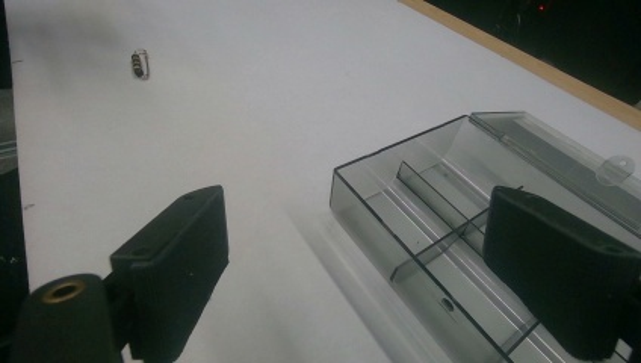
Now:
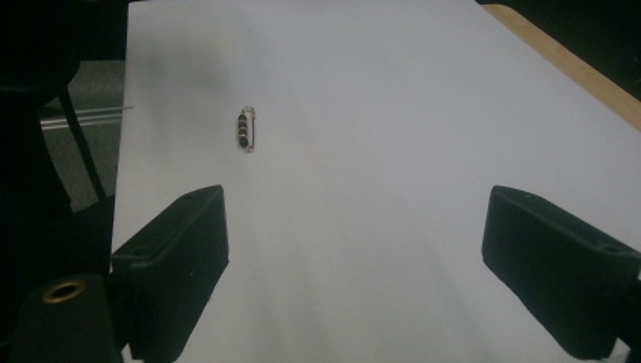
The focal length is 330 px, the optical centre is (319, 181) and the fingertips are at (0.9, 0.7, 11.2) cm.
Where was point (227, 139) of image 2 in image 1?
[124, 74]
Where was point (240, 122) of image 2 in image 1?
[133, 59]
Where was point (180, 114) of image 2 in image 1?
[74, 62]
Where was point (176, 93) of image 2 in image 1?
[67, 47]
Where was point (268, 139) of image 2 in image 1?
[163, 69]
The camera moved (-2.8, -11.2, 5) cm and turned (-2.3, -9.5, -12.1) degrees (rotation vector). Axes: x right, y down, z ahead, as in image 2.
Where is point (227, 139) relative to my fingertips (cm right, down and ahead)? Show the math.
In image 1: (124, 74)
Lens distortion: small
Without the rotation = (124, 74) rotated by (2.3, 9.5, 12.1) degrees = (215, 37)
Parallax in y = 37 - 139 = -102 px
Pixels from centre = 37 - 181 = -144 px
Depth = (focal length · move down - pixels from centre · move ahead) / parallax = (330 · (-11.2) - (-144) · 5) / (-102) = (-3696 - (-720)) / (-102) = -2976 / (-102) = 29.2 cm
Right of the camera = (x - centre x) · depth / focal length = (227 - 319) · 29.2 / 330 = -8.1 cm
Down from the camera = (y - centre y) · depth / focal length = (139 - 181) · 29.2 / 330 = -3.7 cm
From the fingertips = (right, down, depth) - fingertips = (-8.1, -3.7, 29.2) - (0.9, 0.7, 11.2) = (-9.0, -4.4, 18.0) cm
Is that point where the fingertips would close? no
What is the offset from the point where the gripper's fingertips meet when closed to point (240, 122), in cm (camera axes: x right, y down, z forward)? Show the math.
In image 1: (133, 59)
Lens distortion: small
Without the rotation = (133, 59) rotated by (2.3, 9.5, 12.1) degrees = (225, 24)
Parallax in y = 24 - 122 = -98 px
Pixels from centre = 24 - 181 = -157 px
Depth = (focal length · move down - pixels from centre · move ahead) / parallax = (330 · (-11.2) - (-157) · 5) / (-98) = (-3696 - (-785)) / (-98) = -2911 / (-98) = 29.7 cm
Right of the camera = (x - centre x) · depth / focal length = (240 - 319) · 29.7 / 330 = -7.1 cm
Down from the camera = (y - centre y) · depth / focal length = (122 - 181) · 29.7 / 330 = -5.3 cm
From the fingertips = (right, down, depth) - fingertips = (-7.1, -5.3, 29.7) - (0.9, 0.7, 11.2) = (-8.0, -6.0, 18.5) cm
Is that point where the fingertips would close? no
